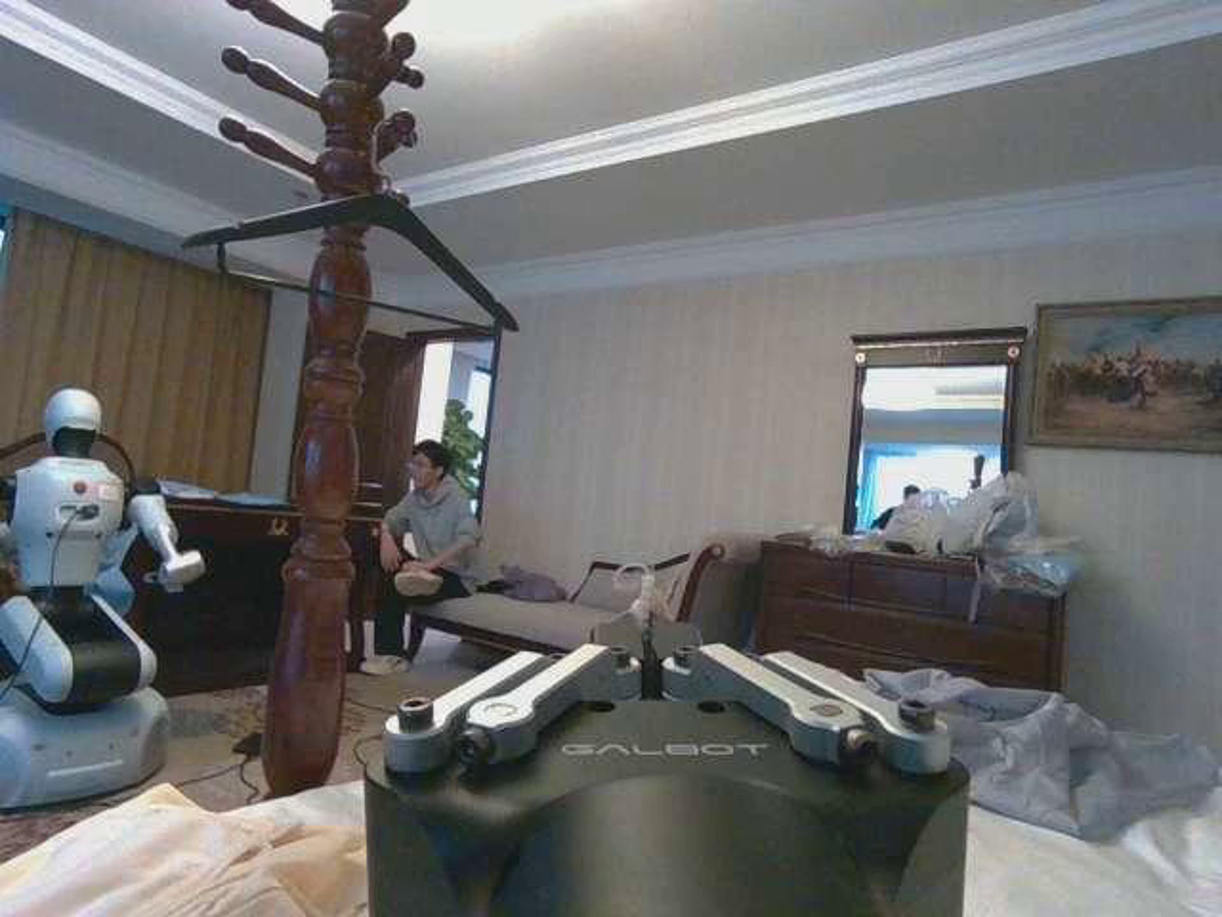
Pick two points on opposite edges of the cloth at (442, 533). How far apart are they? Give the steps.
Actual size: about 41.2 cm
Opposite edges: (424, 559), (468, 497)
Size in the image = sqrt((468 - 424)^2 + (559 - 497)^2) = 76 px
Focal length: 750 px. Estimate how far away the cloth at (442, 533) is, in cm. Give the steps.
Distance = focal length * actual size / size in the image = 750 * 41.2 / 76 = 406.6 cm
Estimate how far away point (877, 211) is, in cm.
357.3
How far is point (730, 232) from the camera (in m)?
4.019
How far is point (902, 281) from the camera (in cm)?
356.3
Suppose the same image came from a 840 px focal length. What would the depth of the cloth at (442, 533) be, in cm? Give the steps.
Distance = focal length * actual size / size in the image = 840 * 41.2 / 76 = 455.4 cm
